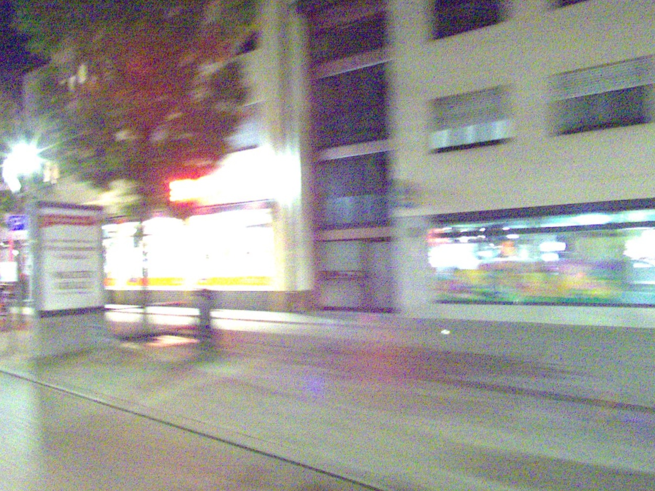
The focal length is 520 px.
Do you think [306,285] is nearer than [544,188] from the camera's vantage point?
No

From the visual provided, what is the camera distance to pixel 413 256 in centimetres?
1371

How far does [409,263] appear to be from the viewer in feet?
45.1

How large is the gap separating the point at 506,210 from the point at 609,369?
5846mm

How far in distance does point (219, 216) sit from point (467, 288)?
7990 mm

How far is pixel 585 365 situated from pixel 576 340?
90.7 inches

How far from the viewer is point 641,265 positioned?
11.5 m

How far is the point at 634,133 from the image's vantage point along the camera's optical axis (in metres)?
11.4

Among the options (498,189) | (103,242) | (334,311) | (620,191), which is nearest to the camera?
(103,242)

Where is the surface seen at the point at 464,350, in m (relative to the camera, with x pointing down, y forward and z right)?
(1.76, 9.14, 2.35)

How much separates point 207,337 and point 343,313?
21.9ft

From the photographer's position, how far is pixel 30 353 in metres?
9.04

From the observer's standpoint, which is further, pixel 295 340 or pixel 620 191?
pixel 620 191

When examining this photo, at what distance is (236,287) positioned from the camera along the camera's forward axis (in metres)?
16.8

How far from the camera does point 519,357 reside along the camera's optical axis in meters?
8.45

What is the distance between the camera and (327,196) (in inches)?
628

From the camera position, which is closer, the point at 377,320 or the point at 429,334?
the point at 429,334

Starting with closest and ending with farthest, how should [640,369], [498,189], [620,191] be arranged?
[640,369] < [620,191] < [498,189]

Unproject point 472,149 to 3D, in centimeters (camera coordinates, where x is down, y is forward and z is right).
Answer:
(-224, 1297, 346)

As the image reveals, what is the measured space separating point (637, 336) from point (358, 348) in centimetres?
536

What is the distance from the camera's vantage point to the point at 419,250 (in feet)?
44.7

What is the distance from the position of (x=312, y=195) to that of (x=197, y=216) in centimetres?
599

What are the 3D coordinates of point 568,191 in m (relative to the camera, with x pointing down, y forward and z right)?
(-1.13, 11.94, 5.25)
